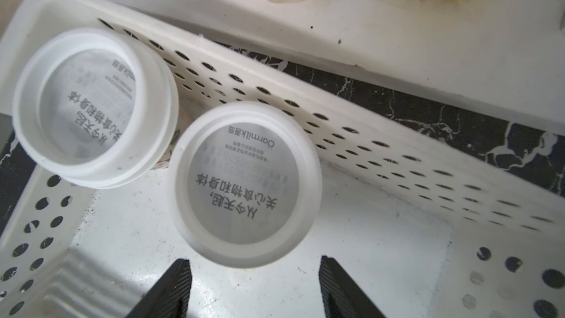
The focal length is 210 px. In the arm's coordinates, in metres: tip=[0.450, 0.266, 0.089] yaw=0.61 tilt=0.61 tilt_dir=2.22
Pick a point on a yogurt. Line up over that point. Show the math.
Yogurt: pixel (244, 183)
Spot straight below the gripper: (258, 234)
Error right in the image ≈ -0.006 m
Error up in the image ≈ 0.036 m
Image right, in the arm's axes = (cos(yaw), sin(yaw)) = (cos(0.61), sin(0.61)) = (0.820, 0.573)
Image up, in the arm's axes = (-sin(yaw), cos(yaw)) = (-0.573, 0.820)
Move = error right · image right + error up · image up = -0.006 · (0.820, 0.573) + 0.036 · (-0.573, 0.820) = (-0.026, 0.026) m
Goal = tip + move = (0.450, 0.266) + (-0.026, 0.026) = (0.424, 0.292) m
Distance to move = √((-0.026)² + 0.026²) = 0.037 m
Lined up to begin with (within 0.02 m)? 0.037 ≥ 0.02, so no
